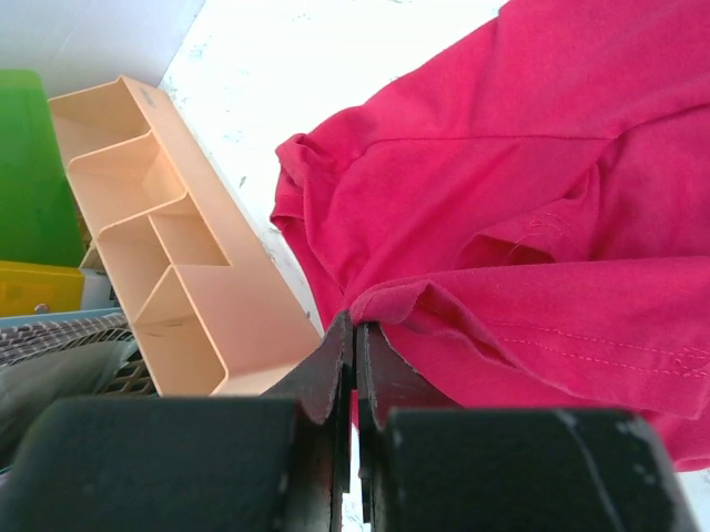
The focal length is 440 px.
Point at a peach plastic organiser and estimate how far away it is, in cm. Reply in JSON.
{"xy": [220, 326], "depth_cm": 25.3}
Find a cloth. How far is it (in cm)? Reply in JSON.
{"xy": [506, 210], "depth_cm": 22.7}
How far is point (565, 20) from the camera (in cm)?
21.0
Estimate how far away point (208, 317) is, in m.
0.251
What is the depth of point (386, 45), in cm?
28.7
